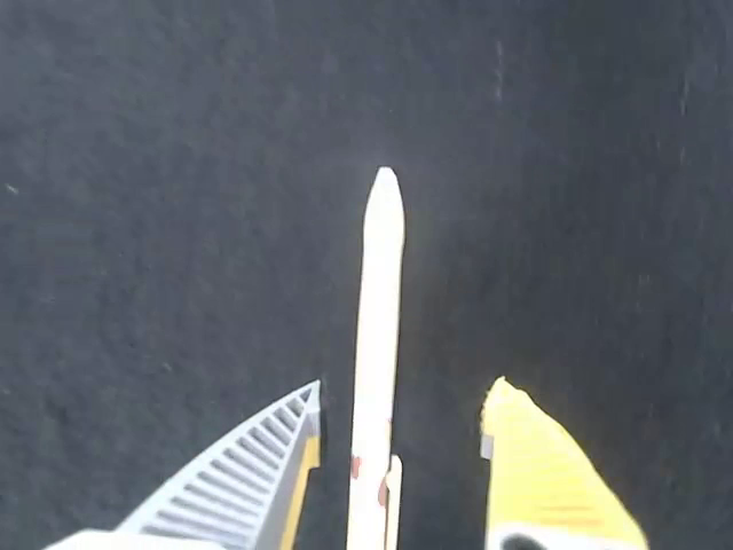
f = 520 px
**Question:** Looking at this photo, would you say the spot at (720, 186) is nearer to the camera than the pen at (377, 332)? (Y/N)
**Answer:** N

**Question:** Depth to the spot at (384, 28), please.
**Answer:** about 0.142 m

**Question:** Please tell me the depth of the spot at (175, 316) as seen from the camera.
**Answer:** about 0.146 m

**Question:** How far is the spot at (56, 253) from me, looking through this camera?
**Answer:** about 0.141 m

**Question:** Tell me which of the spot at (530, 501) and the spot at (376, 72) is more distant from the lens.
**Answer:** the spot at (376, 72)

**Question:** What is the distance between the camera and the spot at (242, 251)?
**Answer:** about 0.146 m

